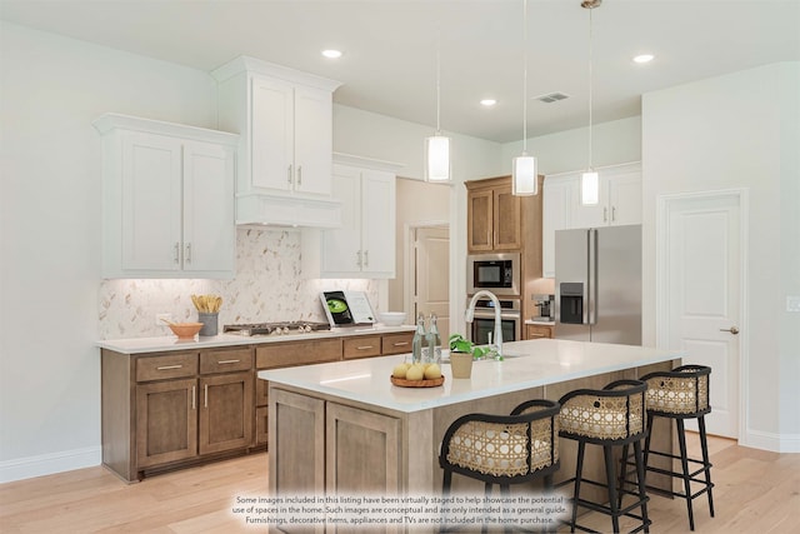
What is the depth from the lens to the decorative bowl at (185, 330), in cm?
427.0
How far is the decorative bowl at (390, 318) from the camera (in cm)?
558.6
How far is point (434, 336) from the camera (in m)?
2.97
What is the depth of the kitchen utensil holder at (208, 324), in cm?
453.5
